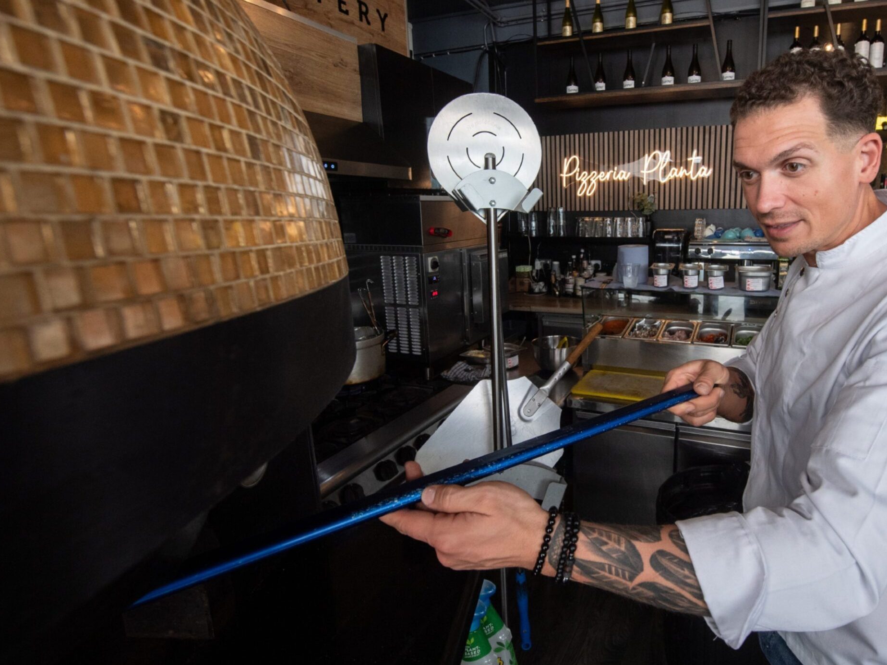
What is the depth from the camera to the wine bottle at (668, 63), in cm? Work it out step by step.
Edge pixels: (668, 46), (668, 85)
Real size across the line of sight ≈ 37.4 cm
Size in the image = 85 − 46 = 39 px
Focal length ≈ 580 px
Depth = focal length × real size ÷ size in the image = 580 × 37.4 ÷ 39 = 556.2 cm
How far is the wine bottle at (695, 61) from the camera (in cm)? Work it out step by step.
Edge pixels: (694, 44), (694, 83)
Real size across the line of sight ≈ 37.1 cm
Size in the image = 83 − 44 = 39 px
Depth = focal length × real size ÷ size in the image = 580 × 37.1 ÷ 39 = 551.7 cm
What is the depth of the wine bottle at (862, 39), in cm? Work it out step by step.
Edge pixels: (865, 18), (862, 58)
Real size across the line of sight ≈ 32.8 cm
Size in the image = √((865 − 862)² + (58 − 18)²) = 40 px
Depth = focal length × real size ÷ size in the image = 580 × 32.8 ÷ 40 = 475.6 cm
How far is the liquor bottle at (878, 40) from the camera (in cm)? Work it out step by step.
Edge pixels: (879, 18), (876, 68)
Real size across the line of sight ≈ 40.6 cm
Size in the image = √((879 − 876)² + (68 − 18)²) = 50 px
Depth = focal length × real size ÷ size in the image = 580 × 40.6 ÷ 50 = 471.0 cm
